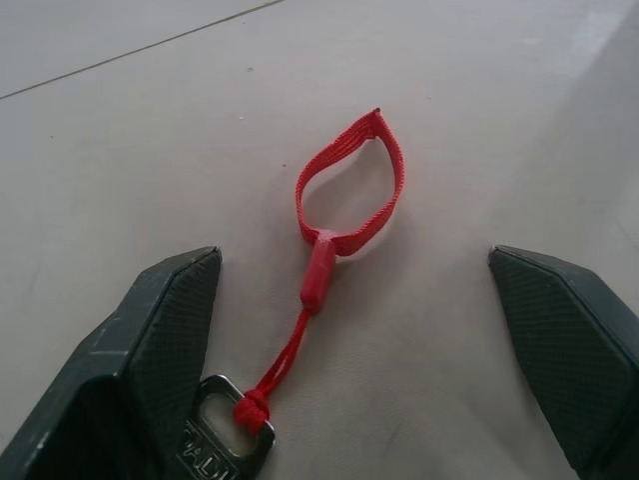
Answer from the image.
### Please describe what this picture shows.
A red cord loop attached to a dark metal tag with lettering lies on a pale, smooth surface between two dark gripper fingers.

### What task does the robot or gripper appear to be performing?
The gripper appears to be positioned to pick up a small item from a flat surface.

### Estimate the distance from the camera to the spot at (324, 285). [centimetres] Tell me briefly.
Around 7.8 cm.

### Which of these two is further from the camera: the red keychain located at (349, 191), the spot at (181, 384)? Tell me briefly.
The farther one is the red keychain located at (349, 191).

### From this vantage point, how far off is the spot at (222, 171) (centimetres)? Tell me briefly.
Approximately 12.6 cm.

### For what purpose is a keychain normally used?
Holding keys together

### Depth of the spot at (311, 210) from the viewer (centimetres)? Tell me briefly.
About 11.2 cm.

